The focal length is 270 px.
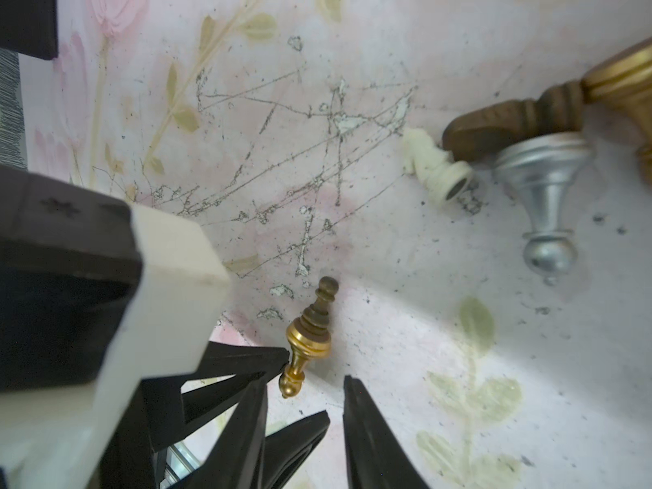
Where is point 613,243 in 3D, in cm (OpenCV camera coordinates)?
(9.5, 0.0, 10.1)

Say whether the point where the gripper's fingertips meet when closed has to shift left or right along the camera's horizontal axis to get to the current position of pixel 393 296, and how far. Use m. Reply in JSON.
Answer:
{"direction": "right", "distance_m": 0.041}

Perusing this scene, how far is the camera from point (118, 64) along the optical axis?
0.214 metres

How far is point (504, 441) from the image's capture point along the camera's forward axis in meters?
0.126

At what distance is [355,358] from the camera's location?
5.99 inches

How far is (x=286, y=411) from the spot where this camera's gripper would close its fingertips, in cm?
10.4

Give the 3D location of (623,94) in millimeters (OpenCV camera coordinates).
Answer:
(80, -38, 81)

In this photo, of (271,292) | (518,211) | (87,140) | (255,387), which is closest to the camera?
(255,387)

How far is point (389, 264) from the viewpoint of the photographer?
0.447ft

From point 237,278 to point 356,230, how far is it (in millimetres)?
94

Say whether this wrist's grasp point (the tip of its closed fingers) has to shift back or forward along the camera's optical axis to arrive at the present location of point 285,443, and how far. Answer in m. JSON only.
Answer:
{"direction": "forward", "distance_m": 0.018}

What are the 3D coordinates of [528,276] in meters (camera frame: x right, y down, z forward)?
(0.077, 0.011, 0.113)

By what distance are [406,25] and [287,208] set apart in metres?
0.096

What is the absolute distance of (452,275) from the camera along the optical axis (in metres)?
0.125

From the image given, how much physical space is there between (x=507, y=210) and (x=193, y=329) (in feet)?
0.381

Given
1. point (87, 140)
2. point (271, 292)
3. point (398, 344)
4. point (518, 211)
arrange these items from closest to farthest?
point (518, 211) < point (398, 344) < point (271, 292) < point (87, 140)

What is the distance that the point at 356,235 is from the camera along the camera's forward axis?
0.464ft

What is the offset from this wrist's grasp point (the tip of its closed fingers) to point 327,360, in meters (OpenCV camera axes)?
(0.009, 0.014, 0.065)

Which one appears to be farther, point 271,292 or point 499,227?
point 271,292

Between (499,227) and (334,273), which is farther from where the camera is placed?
(334,273)

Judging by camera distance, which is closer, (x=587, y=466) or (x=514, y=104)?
(x=514, y=104)

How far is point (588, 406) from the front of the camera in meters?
0.112

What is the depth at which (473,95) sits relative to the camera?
111 millimetres

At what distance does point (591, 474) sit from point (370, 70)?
17.4 centimetres

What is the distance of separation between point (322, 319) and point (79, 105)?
0.320 m

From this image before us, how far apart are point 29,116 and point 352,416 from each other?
0.505 m

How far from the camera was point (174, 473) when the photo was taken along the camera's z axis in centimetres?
26.5
